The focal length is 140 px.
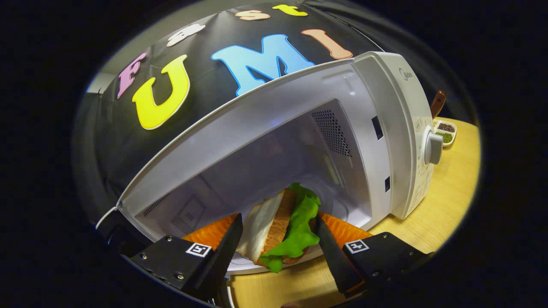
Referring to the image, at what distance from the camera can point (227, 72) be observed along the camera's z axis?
14.88 inches

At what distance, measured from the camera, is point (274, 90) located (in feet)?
0.26

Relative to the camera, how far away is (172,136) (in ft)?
1.27

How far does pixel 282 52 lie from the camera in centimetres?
38.9

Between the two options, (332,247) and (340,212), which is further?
(340,212)

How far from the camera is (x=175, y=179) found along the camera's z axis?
0.281 feet

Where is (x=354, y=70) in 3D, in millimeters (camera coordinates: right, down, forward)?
(64, -79, 76)

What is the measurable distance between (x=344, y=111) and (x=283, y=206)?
0.348 feet

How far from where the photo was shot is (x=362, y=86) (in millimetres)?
81

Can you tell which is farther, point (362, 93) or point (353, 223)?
point (353, 223)

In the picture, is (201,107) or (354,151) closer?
(354,151)

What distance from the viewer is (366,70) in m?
0.07

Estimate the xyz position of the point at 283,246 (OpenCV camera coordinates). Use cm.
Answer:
(0.7, 8.6, 9.4)

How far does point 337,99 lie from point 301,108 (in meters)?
0.03

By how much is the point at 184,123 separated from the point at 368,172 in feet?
1.68

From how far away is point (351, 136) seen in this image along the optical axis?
10.0 centimetres

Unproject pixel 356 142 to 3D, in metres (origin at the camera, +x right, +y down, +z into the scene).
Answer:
(0.067, -0.013, 0.098)

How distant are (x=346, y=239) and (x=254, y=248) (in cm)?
8.1

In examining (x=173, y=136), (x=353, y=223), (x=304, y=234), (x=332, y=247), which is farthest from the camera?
(x=173, y=136)

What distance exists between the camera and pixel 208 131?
0.08 metres

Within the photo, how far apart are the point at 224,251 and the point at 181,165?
79mm

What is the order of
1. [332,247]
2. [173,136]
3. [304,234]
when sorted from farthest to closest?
[173,136], [304,234], [332,247]

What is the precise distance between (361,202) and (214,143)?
178mm
